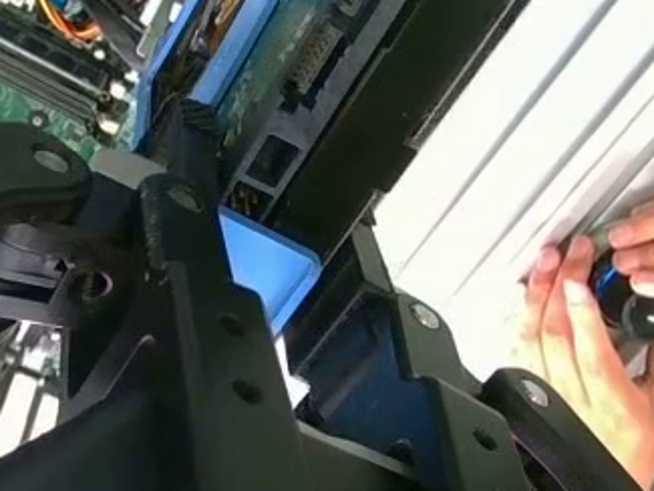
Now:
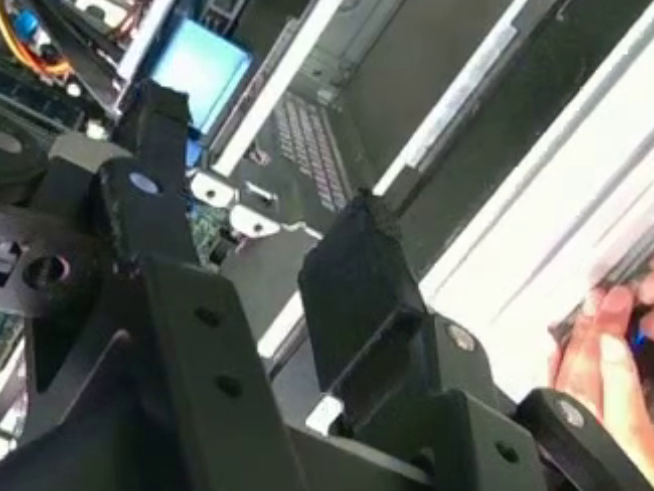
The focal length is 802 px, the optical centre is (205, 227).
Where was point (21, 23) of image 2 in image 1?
out of view
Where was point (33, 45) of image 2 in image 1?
[65, 13]
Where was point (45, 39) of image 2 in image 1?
[76, 7]
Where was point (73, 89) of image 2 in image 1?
[99, 53]
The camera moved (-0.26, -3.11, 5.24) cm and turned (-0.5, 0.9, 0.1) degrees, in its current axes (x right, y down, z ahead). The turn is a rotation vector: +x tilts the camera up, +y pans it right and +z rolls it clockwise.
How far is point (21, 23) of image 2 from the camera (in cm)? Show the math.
Match in image 1: out of view, so can't triangulate
Estimated depth ~ 31.8 cm
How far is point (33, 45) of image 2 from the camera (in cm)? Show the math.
Match in image 1: (65, 13)
Lens distortion: small
Without the rotation = (65, 13) rotated by (0.5, -0.9, -0.1) degrees = (51, 5)
Disparity in y = 5 - 45 = -40 px
Pixels from centre = 5 - 227 = -222 px
Depth = (focal length * move down - pixels from centre * move ahead) / disparity = (802 * (-3.11) - (-222) * 5.24) / (-40) = (-2494.22 - (-1163.28)) / (-40) = -1330.94 / (-40) = 33.3 cm
